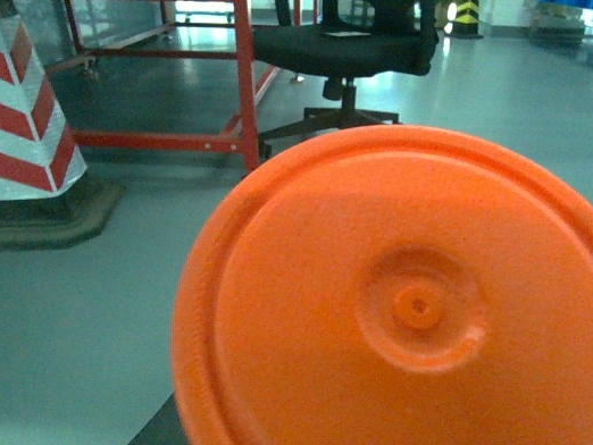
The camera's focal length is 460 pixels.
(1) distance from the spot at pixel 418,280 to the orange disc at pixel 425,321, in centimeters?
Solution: Looks like 0.6 centimeters.
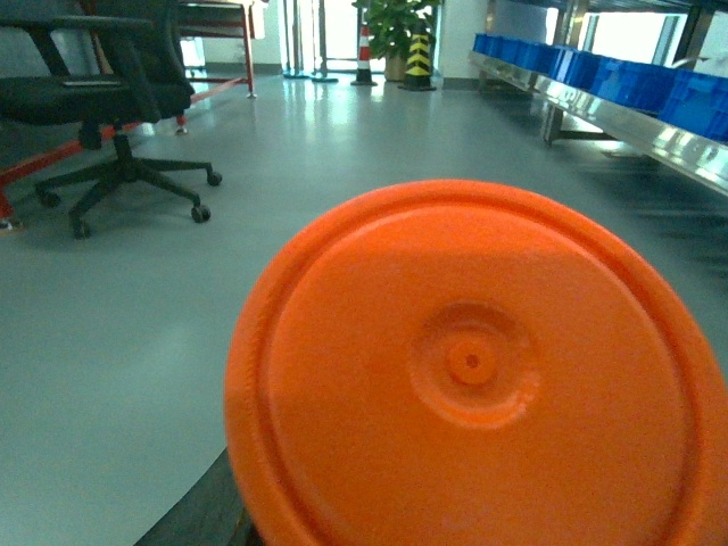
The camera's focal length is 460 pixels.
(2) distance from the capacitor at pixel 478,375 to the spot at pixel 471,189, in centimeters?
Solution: Looks like 2.9 centimeters.
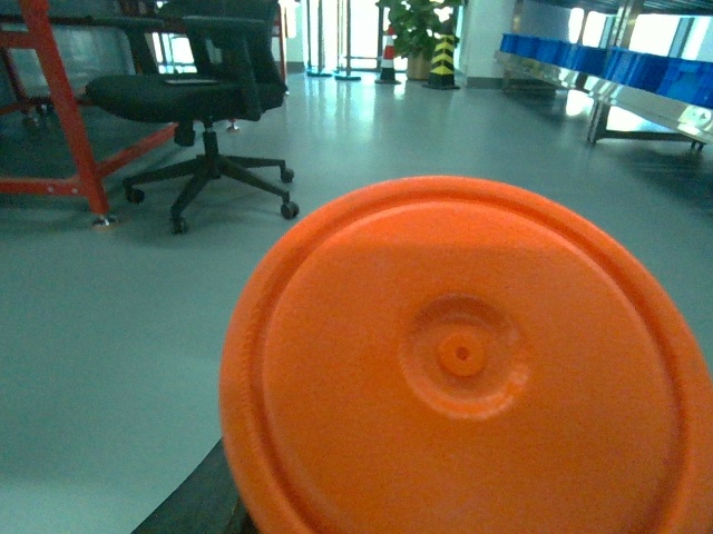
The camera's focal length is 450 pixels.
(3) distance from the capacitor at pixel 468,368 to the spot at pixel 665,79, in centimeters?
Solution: Looks like 226.3 centimeters.
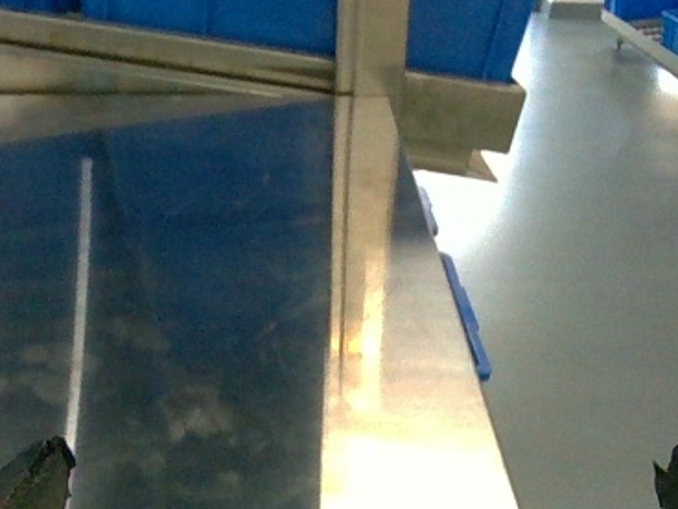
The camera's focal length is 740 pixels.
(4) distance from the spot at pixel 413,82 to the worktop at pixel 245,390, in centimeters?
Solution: Looks like 52.1 centimeters.
